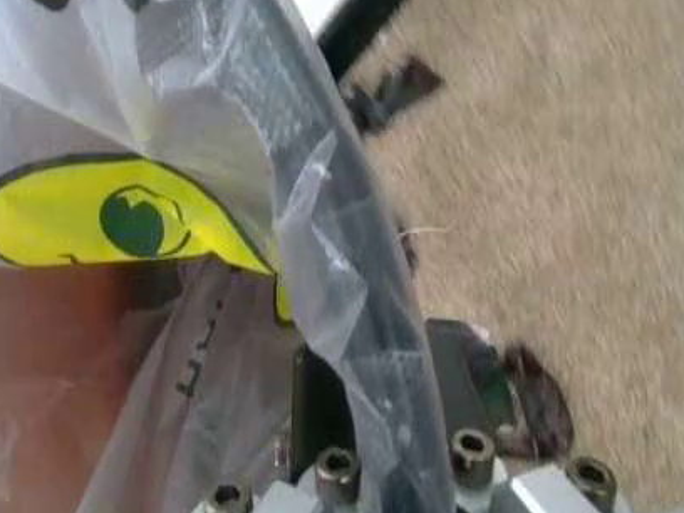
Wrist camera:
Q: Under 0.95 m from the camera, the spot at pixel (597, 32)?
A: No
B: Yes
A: B: Yes
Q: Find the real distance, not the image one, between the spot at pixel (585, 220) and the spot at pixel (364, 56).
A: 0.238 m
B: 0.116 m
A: A: 0.238 m
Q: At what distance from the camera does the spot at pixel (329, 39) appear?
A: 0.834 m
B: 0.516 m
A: B: 0.516 m
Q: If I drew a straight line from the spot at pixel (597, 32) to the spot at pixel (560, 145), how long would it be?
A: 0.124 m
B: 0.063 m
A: B: 0.063 m
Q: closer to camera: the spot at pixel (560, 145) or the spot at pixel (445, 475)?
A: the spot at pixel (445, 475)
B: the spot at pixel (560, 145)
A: A: the spot at pixel (445, 475)
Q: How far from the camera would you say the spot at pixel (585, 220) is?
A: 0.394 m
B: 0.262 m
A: A: 0.394 m
